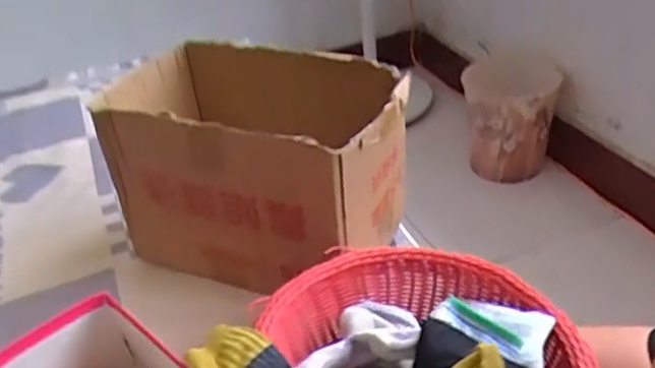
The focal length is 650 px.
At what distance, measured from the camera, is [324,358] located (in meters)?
0.488

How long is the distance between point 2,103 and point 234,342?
870mm

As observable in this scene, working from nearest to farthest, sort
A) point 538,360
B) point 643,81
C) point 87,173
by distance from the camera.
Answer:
point 538,360 → point 87,173 → point 643,81

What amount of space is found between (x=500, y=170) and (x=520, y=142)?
0.259 ft

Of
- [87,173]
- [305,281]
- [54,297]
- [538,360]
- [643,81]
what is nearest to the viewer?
[538,360]

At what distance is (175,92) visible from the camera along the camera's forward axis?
2.870ft

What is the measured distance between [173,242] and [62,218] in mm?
226

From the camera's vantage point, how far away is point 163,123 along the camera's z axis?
2.133 ft

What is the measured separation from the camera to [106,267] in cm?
80.9

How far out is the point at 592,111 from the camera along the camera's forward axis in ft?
4.892

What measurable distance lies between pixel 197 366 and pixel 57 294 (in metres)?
0.343

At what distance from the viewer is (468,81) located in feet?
5.179

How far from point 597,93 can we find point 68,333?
4.255 ft

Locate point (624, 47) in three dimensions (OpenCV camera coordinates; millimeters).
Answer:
(687, -316, 1502)

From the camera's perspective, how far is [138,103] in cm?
84.3

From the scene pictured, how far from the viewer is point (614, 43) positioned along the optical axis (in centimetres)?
151.6

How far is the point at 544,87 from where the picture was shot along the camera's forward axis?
59.49 inches

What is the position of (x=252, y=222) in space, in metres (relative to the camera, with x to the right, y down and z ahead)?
(-0.079, 0.040, 0.688)

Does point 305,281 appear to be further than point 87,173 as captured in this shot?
No

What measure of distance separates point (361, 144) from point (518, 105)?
928 mm

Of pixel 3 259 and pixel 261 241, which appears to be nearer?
pixel 261 241

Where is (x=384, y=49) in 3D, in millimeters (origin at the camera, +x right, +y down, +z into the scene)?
(179, -420, 2026)
